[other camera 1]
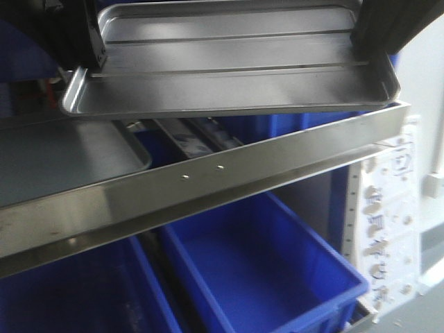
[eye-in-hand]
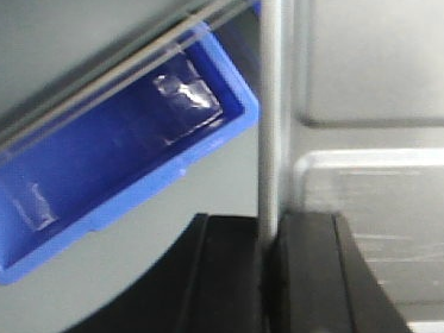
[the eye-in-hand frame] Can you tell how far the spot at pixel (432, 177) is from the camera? 5 in
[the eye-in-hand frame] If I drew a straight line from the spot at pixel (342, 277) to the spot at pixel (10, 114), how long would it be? 9 in
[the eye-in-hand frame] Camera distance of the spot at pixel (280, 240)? 4 in
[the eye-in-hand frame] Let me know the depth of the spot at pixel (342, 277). 3 in
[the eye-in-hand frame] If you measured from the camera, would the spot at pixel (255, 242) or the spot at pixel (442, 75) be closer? the spot at pixel (255, 242)
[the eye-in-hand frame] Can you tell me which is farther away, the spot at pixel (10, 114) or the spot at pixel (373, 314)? the spot at pixel (10, 114)
